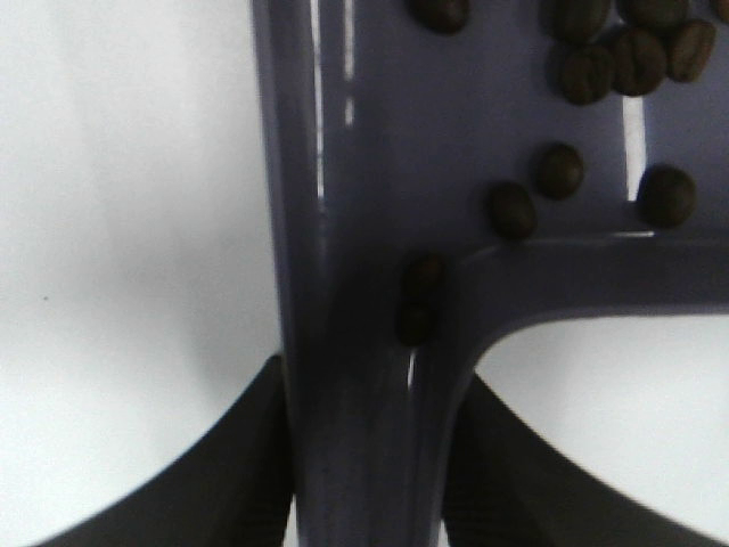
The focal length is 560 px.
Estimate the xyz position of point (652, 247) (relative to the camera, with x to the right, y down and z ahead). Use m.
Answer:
(0.065, 0.000, 0.128)

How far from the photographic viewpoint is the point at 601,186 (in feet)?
0.404

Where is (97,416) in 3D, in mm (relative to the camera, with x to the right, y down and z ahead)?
(-71, 45, 153)

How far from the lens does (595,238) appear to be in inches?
5.03

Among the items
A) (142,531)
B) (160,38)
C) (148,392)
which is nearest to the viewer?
(142,531)

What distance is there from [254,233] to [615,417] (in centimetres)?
11.5

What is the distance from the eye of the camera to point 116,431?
0.156 metres

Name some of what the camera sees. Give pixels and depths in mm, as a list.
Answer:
- handle channel (416, 301): 129 mm

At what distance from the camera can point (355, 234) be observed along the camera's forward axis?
124 millimetres

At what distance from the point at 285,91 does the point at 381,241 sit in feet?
0.123

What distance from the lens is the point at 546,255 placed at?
128 millimetres

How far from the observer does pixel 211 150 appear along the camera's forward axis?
117 mm

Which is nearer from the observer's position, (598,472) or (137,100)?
(137,100)

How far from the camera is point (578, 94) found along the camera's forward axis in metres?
0.112

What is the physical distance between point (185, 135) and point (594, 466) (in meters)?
0.149

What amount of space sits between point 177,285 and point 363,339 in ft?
0.150

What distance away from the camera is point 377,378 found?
5.33 inches

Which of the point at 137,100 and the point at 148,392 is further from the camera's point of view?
the point at 148,392
